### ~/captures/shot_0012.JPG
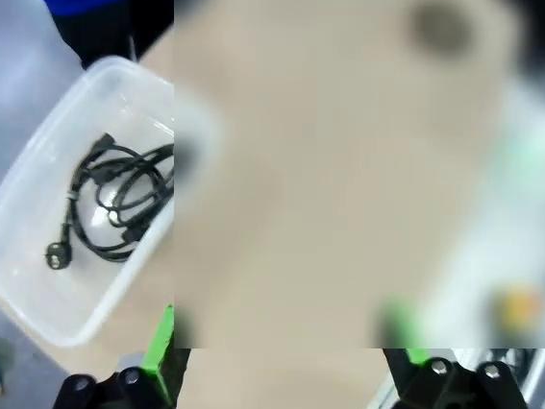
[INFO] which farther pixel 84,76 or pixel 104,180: pixel 104,180
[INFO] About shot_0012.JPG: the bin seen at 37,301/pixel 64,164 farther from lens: pixel 64,164
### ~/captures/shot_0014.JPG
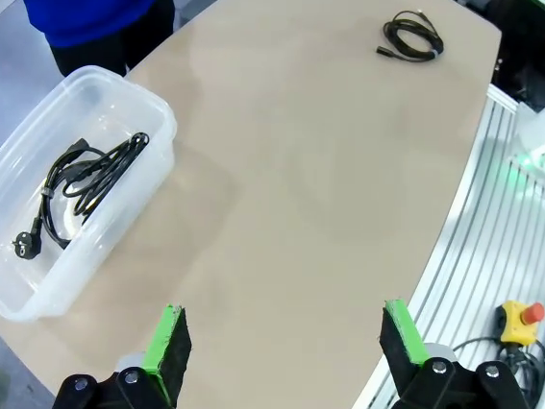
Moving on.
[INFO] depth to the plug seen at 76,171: 45.7 cm
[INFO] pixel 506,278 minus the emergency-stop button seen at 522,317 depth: 9.4 cm
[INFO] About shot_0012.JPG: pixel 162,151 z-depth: 41.7 cm
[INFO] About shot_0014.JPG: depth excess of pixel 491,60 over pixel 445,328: 9.8 cm
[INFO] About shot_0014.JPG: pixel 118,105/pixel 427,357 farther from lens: pixel 118,105
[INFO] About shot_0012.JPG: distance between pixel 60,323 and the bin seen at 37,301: 5.0 cm
